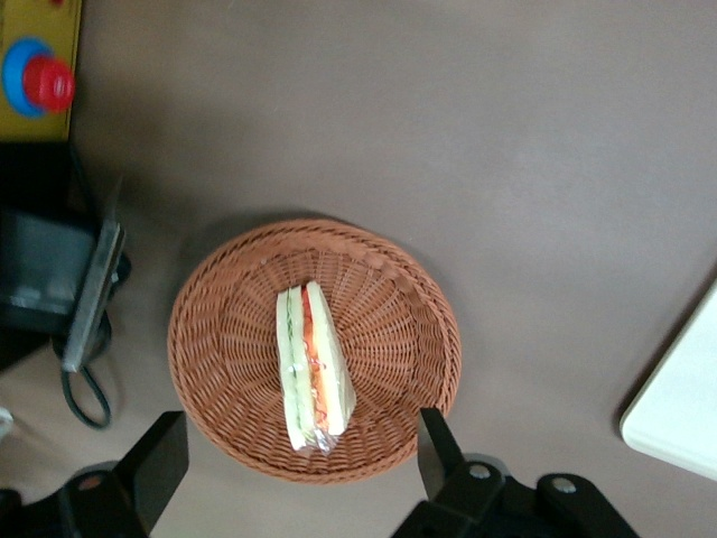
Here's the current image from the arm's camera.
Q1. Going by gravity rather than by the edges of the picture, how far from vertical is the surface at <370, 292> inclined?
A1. 85°

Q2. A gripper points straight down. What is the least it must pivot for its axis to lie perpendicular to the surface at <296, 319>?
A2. 50°

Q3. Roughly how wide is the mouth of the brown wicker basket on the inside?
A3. 27.3 centimeters

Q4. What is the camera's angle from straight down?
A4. 17°

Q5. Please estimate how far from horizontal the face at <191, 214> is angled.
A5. 0°

